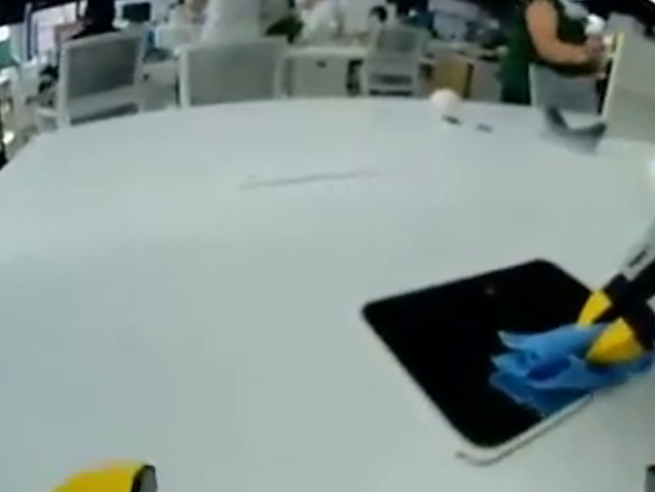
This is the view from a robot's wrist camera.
Question: Check whether the distance from the camera to the blue cleaning cloth at (x=553, y=366) exceeds 10 centimeters.
Answer: Yes

Question: Can you tell me which is farther away, the white round table at (x=203, y=311) or the point at (x=456, y=27)?
Answer: The point at (x=456, y=27)

Question: The point at (x=333, y=272) — depth? Answer in cm.
Answer: 39.5 centimeters

Question: Okay, how far behind the point at (x=574, y=268) does the point at (x=135, y=82) sit? Answer in cm.
Answer: 151.0 centimeters

Question: What distance separates the white round table at (x=203, y=311) from the point at (x=456, y=27)? Answer in cm.
Answer: 608.8 centimeters

Question: Which has the larger distance to the camera, the point at (x=170, y=478) or the point at (x=111, y=354)?
Answer: The point at (x=111, y=354)

Question: How far away does the point at (x=653, y=243) sit from the point where this was shot? Answer in cm.
Answer: 25.5 centimeters

Question: Measure the blue cleaning cloth at (x=553, y=366) to the point at (x=653, y=243), straight line. Answer in cm.
Answer: 12.3 centimeters

